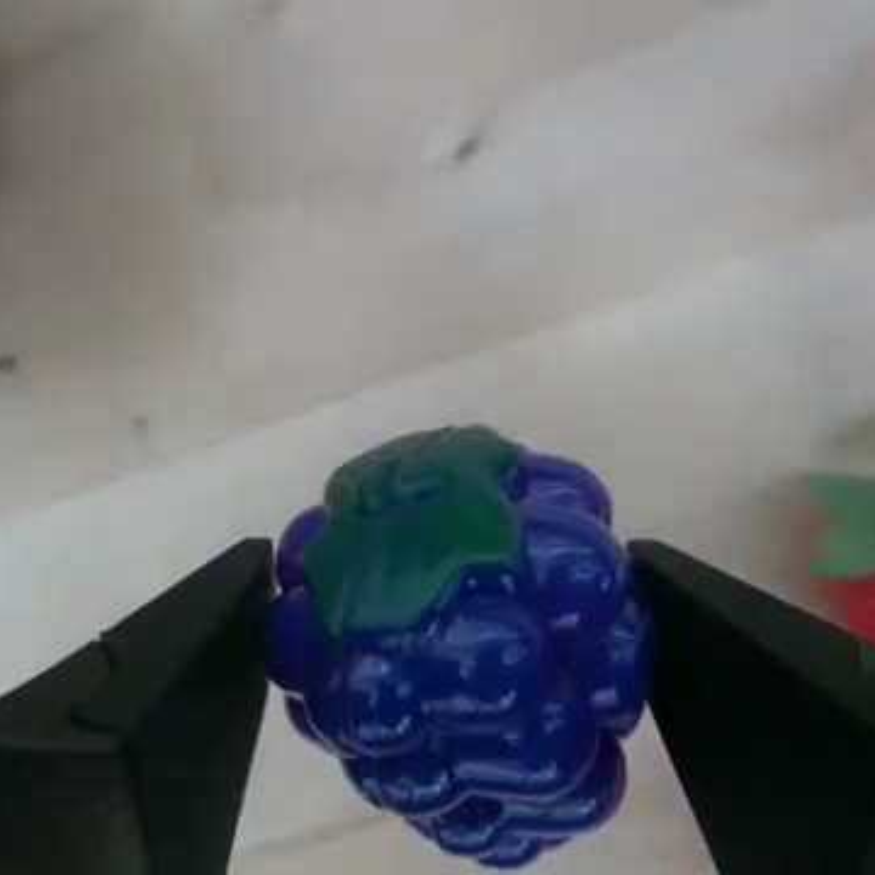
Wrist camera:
### From the jaws, how far left or right is the blue-purple berry seen at (453, 645)?
Left 3mm.

